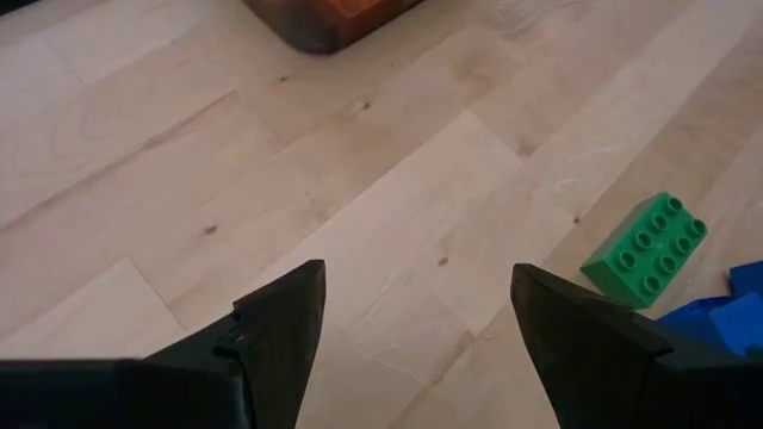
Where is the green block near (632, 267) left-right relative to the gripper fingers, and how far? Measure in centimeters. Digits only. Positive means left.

-11.8

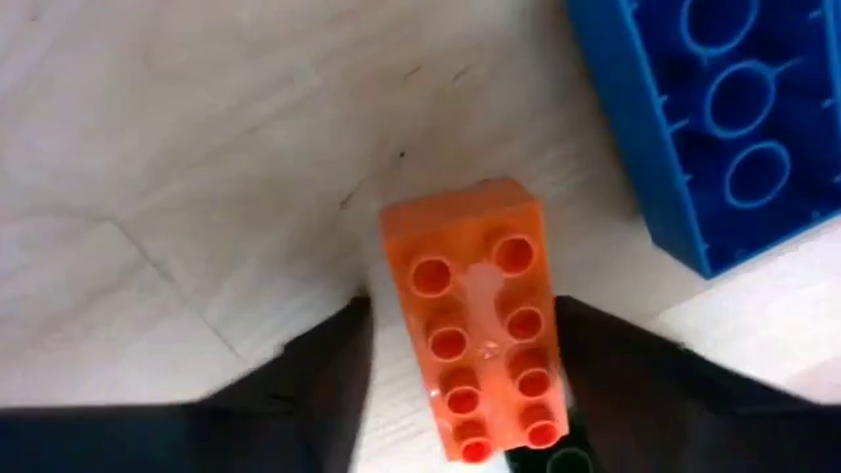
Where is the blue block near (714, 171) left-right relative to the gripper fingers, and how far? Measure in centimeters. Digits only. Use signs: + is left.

-4.2

